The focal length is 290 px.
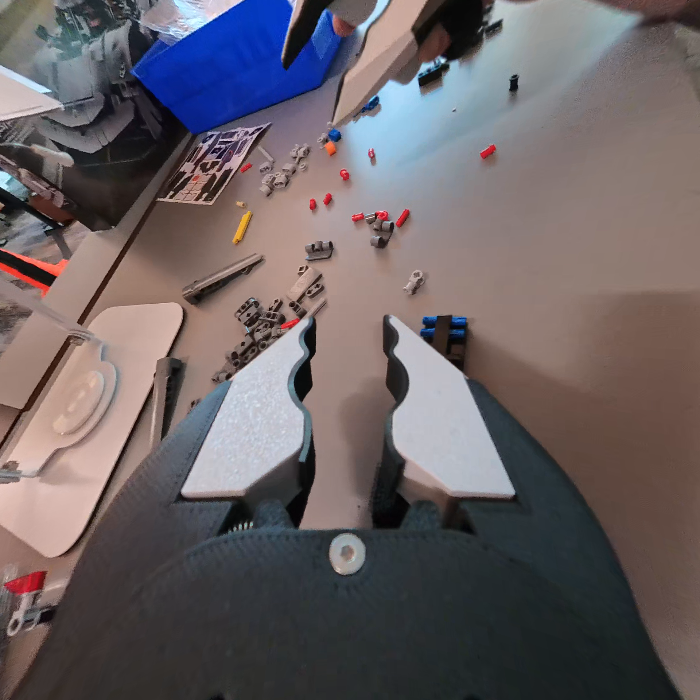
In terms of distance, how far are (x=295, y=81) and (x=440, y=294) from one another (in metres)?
0.407

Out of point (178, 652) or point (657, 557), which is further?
point (657, 557)

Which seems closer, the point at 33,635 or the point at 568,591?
the point at 568,591

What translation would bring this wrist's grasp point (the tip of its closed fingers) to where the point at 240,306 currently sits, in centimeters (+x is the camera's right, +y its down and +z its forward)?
(-10.0, -2.4, 11.5)

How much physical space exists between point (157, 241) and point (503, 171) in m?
0.409

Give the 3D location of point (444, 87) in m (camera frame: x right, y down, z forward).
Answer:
(0.093, -0.258, 0.288)

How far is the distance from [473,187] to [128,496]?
10.20 inches

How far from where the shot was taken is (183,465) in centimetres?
6.8

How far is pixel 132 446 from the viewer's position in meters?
0.244

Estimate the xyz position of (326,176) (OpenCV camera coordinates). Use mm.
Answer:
(-24, -178, 302)

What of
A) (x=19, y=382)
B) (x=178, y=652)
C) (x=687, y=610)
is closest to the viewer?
(x=178, y=652)

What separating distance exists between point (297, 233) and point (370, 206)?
0.074m

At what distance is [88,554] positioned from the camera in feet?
0.173

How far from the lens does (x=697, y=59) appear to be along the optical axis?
193mm

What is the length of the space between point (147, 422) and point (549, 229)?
333 millimetres

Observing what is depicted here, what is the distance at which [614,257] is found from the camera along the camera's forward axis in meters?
0.160

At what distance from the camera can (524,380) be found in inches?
5.96

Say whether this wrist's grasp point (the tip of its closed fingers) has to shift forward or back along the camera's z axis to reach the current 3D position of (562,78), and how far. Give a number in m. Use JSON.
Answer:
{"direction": "forward", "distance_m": 0.080}

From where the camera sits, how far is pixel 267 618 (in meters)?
0.042

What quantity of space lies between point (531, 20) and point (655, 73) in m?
0.151

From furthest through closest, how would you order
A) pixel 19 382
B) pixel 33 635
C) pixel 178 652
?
pixel 19 382, pixel 33 635, pixel 178 652

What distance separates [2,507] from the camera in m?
0.268

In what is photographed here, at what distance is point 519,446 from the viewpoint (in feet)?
0.237

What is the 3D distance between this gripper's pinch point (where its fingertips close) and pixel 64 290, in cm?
53.0

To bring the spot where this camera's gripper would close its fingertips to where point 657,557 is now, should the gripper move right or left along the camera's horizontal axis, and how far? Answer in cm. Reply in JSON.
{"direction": "right", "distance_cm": 11.4}

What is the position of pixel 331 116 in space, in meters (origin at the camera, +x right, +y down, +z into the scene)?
(-0.023, -0.280, 0.353)

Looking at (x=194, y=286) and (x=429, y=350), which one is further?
(x=194, y=286)
